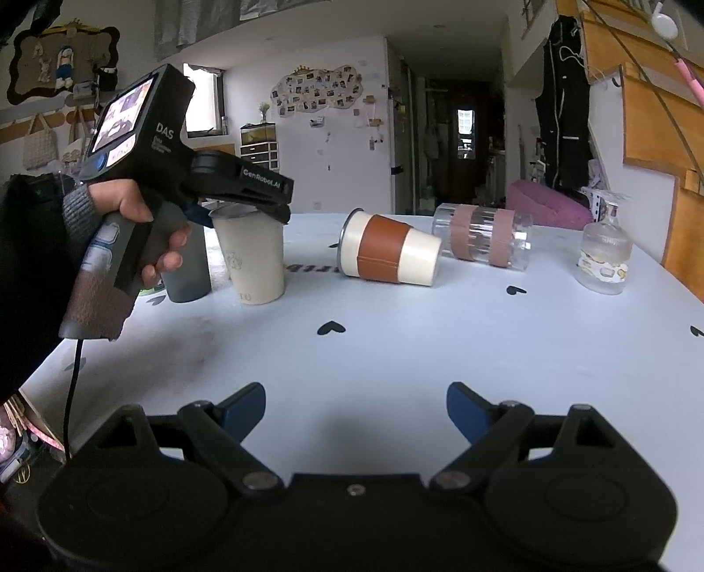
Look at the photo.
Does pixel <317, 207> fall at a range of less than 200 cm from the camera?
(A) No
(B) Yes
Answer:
(A)
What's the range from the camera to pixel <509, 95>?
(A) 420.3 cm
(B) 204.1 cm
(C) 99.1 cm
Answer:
(B)
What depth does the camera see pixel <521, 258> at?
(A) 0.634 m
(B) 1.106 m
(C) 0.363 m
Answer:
(C)
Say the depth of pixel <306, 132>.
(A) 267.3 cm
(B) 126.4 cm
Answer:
(A)
